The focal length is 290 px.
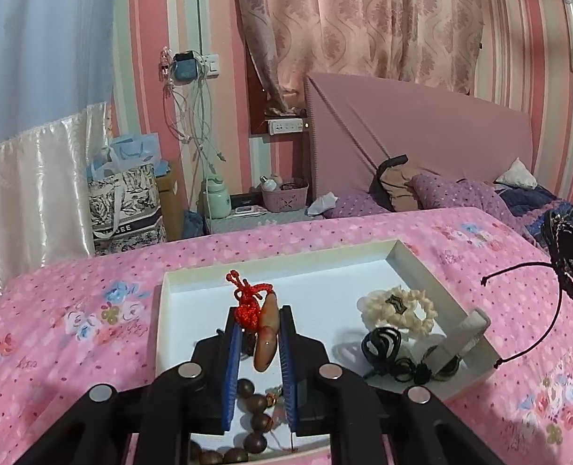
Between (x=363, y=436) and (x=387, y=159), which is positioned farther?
(x=387, y=159)

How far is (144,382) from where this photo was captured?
8.86 inches

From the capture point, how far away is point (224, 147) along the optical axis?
1.128m

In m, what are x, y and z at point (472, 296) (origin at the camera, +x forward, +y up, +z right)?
(0.331, -0.083, 0.258)

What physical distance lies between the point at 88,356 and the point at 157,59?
1.052 m

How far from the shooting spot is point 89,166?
2.282 feet

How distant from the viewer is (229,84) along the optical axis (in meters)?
1.011

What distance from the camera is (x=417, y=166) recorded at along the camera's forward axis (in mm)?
1286

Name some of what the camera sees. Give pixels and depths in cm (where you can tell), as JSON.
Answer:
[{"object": "printed tote bag", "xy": [125, 209], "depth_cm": 68.8}, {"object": "cream bead bracelet", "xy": [397, 309]}, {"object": "mint bottle", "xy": [217, 197], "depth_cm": 113.9}, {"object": "white shallow tray", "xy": [405, 253], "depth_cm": 38.7}, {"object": "basket", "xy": [285, 194], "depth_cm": 118.7}, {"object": "red knotted cord", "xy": [248, 314]}]

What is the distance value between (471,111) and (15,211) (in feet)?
6.485

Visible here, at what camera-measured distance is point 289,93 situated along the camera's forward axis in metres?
1.124

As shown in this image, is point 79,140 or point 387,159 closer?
point 79,140

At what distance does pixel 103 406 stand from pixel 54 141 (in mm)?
623

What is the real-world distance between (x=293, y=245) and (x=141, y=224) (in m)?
0.508

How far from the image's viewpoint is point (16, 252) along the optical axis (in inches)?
14.64

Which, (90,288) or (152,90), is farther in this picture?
(152,90)

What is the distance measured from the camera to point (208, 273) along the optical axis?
34.1 cm

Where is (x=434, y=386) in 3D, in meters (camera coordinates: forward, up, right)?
(0.230, -0.149, 0.151)
